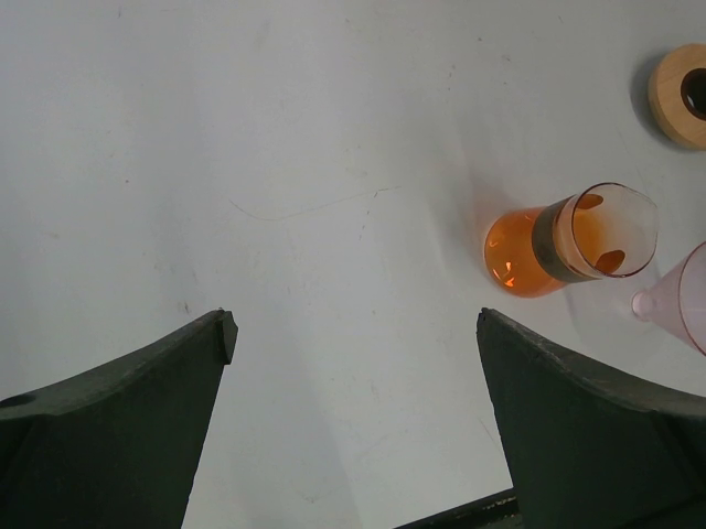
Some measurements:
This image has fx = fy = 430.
Query: the depth at pixel (243, 45), in inches? Answer in JSON.
Result: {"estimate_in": 17}
Query: Is pixel (141, 277) at less than 8in from the camera? Answer in JSON.
Result: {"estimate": false}
Query: Checking: how far is pixel (420, 334) from my camera right now, in inches? Answer in JSON.
Result: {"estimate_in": 16}
